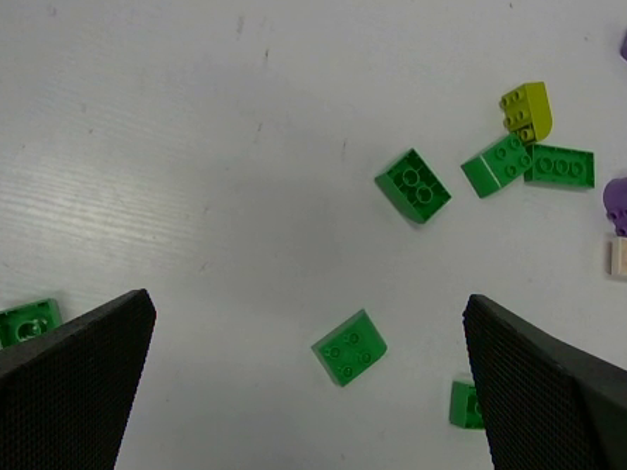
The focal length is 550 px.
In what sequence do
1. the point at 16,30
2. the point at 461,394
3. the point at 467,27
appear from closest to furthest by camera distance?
the point at 16,30 < the point at 461,394 < the point at 467,27

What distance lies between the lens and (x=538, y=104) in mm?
426

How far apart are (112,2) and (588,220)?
0.409 metres

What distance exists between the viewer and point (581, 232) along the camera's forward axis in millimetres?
461

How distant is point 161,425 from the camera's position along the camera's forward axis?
0.351 m

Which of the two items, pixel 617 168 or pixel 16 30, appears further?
pixel 617 168

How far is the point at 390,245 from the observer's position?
409 millimetres

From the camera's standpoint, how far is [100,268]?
351 mm

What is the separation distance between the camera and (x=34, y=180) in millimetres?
345

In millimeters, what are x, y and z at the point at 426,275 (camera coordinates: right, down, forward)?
(85, 30, 415)

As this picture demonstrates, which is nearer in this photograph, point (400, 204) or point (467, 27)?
point (400, 204)

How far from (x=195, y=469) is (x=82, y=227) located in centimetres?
17.1

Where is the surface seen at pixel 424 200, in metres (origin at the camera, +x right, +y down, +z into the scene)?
(0.082, -0.025, 0.404)

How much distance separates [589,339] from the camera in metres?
0.454

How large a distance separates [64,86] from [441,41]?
28.3 centimetres

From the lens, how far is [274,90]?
396 mm

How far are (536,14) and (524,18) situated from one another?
1.3 centimetres

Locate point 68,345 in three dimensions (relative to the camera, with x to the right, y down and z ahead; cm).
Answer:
(-4.6, 2.1, 10.4)

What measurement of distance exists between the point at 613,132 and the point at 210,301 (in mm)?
381

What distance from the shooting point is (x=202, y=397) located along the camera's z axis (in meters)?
0.360

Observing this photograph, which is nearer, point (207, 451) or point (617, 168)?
point (207, 451)

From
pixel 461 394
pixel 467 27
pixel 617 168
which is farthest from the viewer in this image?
pixel 617 168

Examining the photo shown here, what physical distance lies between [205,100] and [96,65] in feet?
0.238
